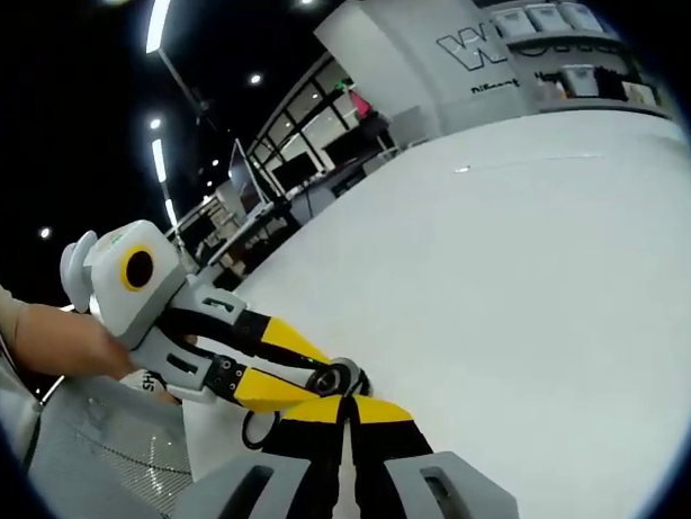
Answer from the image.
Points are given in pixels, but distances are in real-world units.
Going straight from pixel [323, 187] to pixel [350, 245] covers 1550 mm.
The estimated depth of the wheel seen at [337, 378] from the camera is 127 mm.
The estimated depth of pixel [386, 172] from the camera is 697 mm.
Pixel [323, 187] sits 1799 mm from the camera.
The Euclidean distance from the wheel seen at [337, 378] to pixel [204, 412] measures 208 mm.
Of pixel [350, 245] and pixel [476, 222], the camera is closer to pixel [476, 222].
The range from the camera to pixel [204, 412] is 201 mm.
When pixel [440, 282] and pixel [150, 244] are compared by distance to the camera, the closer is pixel [150, 244].
